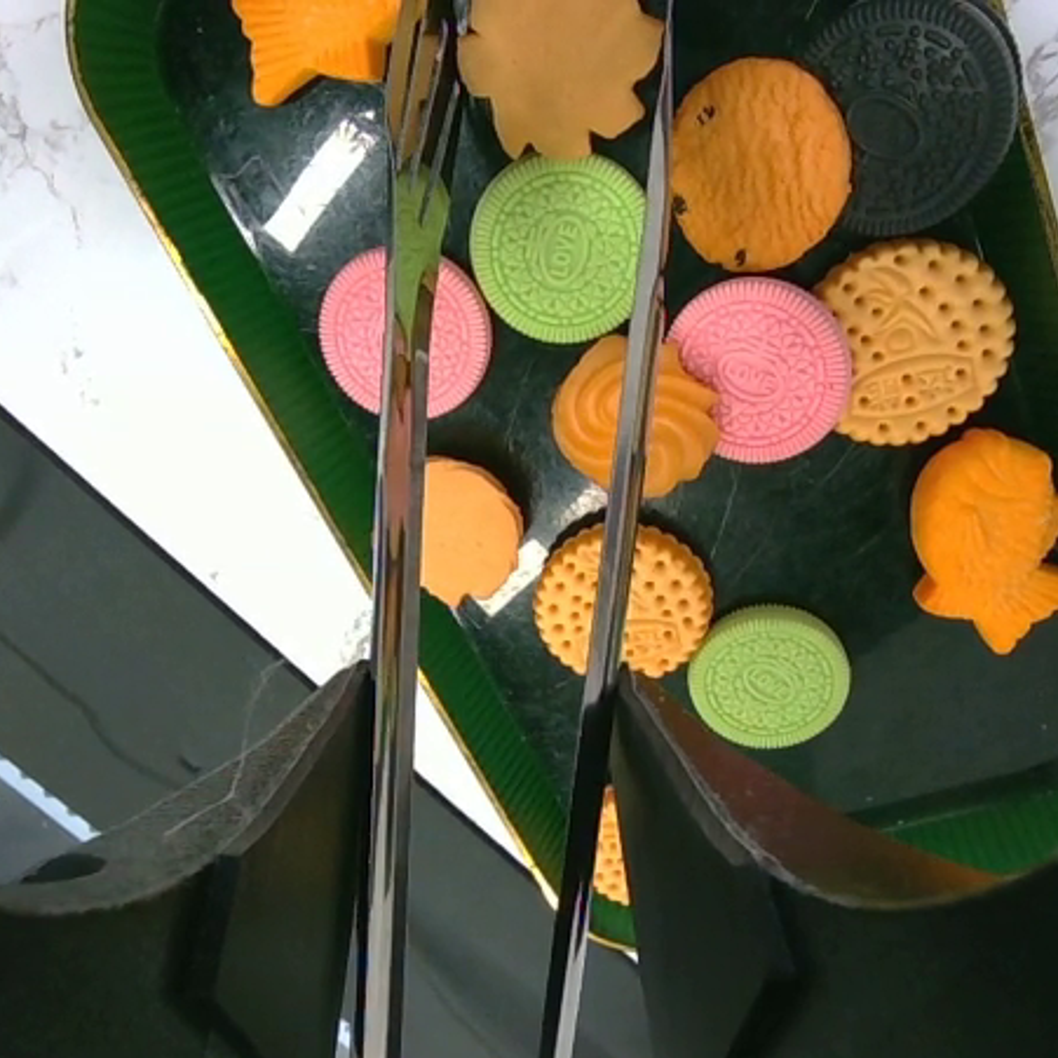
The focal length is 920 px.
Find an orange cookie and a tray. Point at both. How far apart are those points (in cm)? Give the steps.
Orange cookie: at (763, 158), depth ≈ 19.2 cm
Tray: at (991, 761), depth ≈ 26.7 cm
Offset in the image plane ≈ 16.8 cm
Depth offset = 26.7 - 19.2 = 7.5 cm
Distance = √(offset in the image plane² + depth offset²) = √(16.8² + 7.5²) = 18.4 cm
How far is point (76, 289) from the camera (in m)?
0.26
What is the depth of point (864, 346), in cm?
21.1
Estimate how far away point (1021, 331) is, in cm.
21.0
